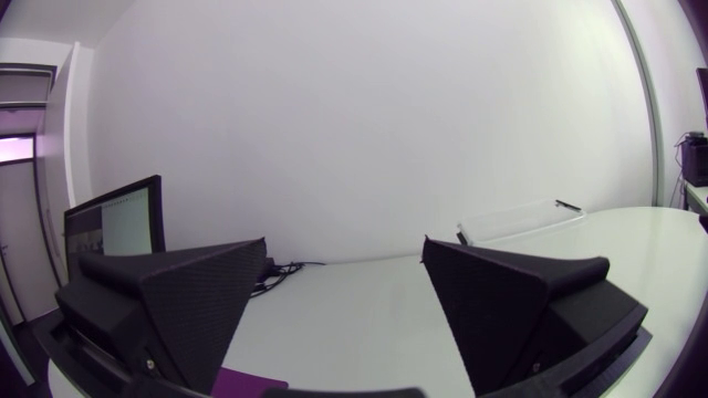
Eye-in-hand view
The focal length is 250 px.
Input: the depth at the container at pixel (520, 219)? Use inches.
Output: 20.0in
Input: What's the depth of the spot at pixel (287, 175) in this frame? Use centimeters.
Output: 87.3cm
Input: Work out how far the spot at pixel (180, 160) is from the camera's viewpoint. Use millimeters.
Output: 936mm
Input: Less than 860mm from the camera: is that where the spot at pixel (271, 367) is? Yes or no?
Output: yes
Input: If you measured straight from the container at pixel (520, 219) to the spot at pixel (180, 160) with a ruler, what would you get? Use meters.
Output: 1.246m
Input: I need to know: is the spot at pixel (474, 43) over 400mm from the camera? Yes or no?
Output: yes
